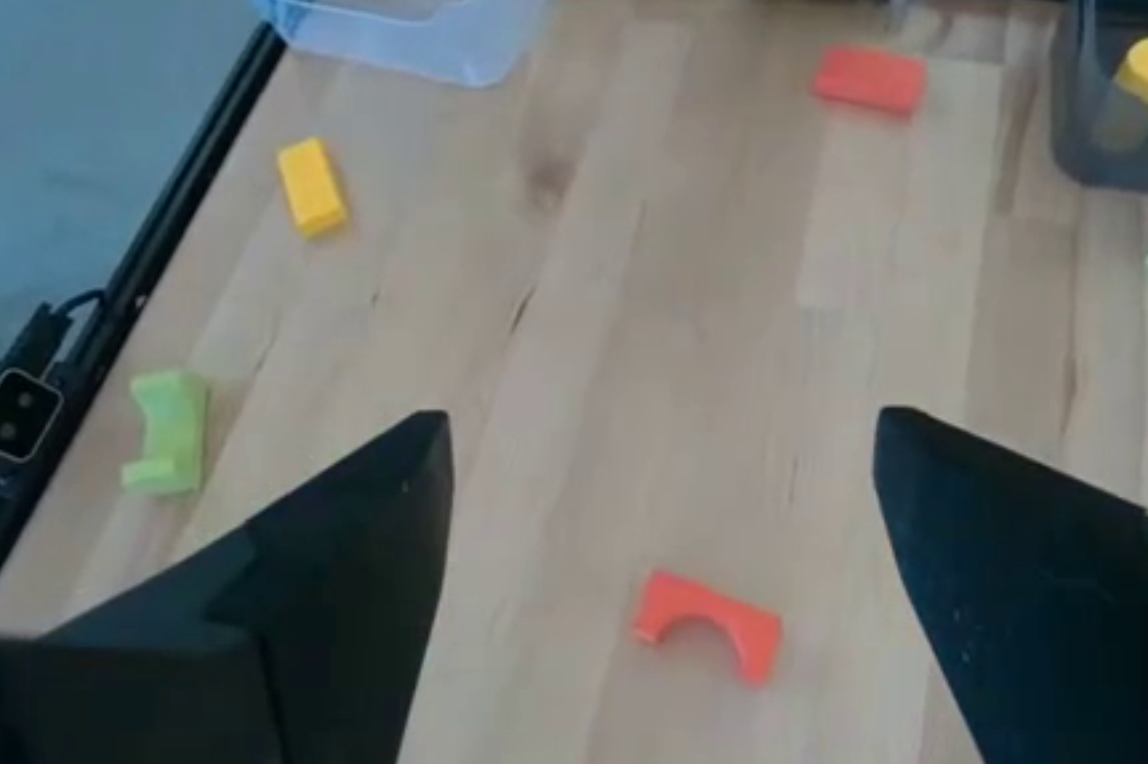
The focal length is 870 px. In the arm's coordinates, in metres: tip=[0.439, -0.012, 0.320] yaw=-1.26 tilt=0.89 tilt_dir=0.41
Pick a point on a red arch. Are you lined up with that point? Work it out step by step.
Red arch: at (709, 608)
Going straight down, the gripper lands at: (689, 711)
Gap right in the image: about 0.011 m
Gap up in the image: about 0.040 m
Image right, in the arm's axes = (cos(yaw), sin(yaw)) = (cos(-1.26), sin(-1.26)) = (0.306, -0.952)
Image up, in the arm's axes = (-sin(yaw), cos(yaw)) = (0.952, 0.306)
Move = gap right * image right + gap up * image up = 0.011 * (0.306, -0.952) + 0.040 * (0.952, 0.306) = (0.041, 0.002) m
Goal = tip + move = (0.439, -0.012) + (0.041, 0.002) = (0.480, -0.010) m
Length of the move = sqrt(0.041^2 + 0.002^2) = 0.041 m
Lined up (within 0.02 m)? 0.041 >= 0.02, so no
